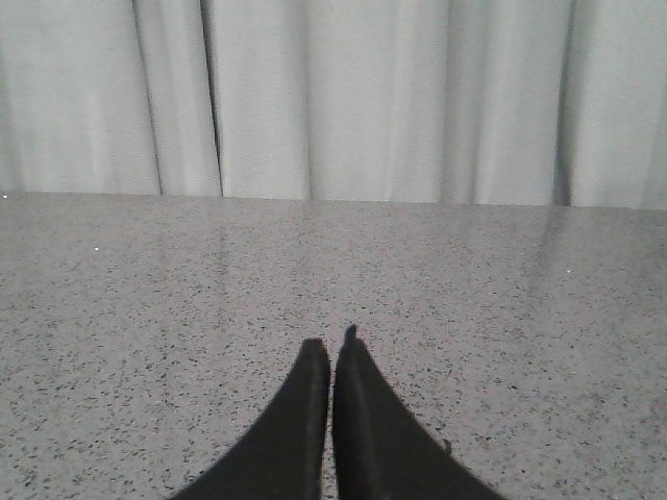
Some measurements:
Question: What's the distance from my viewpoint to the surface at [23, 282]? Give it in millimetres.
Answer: 392 mm

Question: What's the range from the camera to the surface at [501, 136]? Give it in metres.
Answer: 0.594 m

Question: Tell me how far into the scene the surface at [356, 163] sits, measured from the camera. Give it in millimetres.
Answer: 628 mm

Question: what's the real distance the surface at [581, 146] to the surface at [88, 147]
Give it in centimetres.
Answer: 57.8 cm

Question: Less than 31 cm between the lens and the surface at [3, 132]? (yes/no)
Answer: no

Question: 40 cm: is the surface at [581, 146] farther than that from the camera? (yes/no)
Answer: yes

